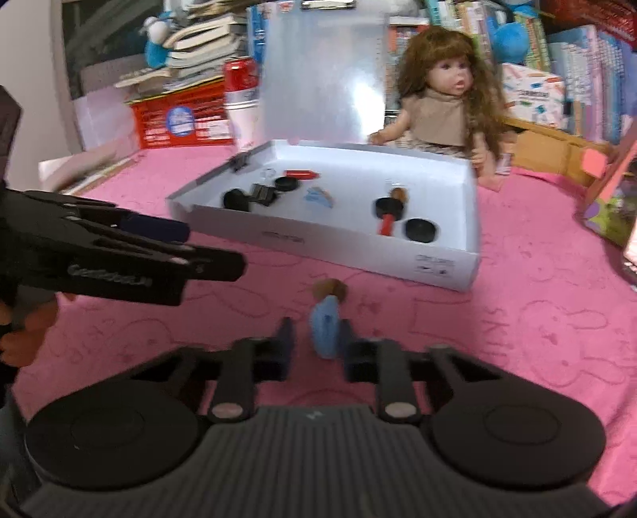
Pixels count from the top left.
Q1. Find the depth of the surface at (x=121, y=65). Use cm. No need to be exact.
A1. 56

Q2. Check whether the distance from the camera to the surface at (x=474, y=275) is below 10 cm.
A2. No

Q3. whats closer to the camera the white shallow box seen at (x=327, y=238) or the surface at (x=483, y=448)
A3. surface at (x=483, y=448)

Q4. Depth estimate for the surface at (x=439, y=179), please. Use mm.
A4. 362

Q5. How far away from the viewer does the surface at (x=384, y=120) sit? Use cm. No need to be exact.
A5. 43

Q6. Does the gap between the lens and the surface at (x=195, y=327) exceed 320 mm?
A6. No

